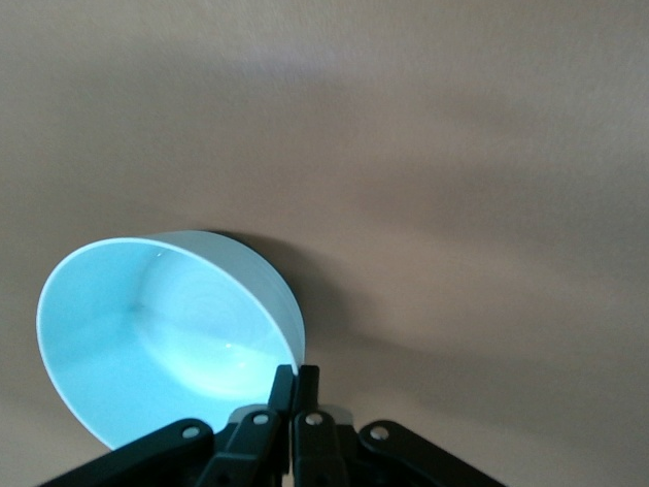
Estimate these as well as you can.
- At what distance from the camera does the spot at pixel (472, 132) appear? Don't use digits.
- six inches
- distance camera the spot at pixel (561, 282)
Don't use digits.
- six inches
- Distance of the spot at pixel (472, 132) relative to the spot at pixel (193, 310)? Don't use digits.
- six inches
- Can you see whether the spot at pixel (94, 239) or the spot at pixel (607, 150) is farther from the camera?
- the spot at pixel (94, 239)
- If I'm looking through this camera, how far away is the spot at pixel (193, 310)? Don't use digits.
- eight inches
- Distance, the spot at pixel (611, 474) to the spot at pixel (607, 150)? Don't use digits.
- six inches
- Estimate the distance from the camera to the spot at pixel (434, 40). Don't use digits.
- five inches
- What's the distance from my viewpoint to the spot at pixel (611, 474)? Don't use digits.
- seven inches
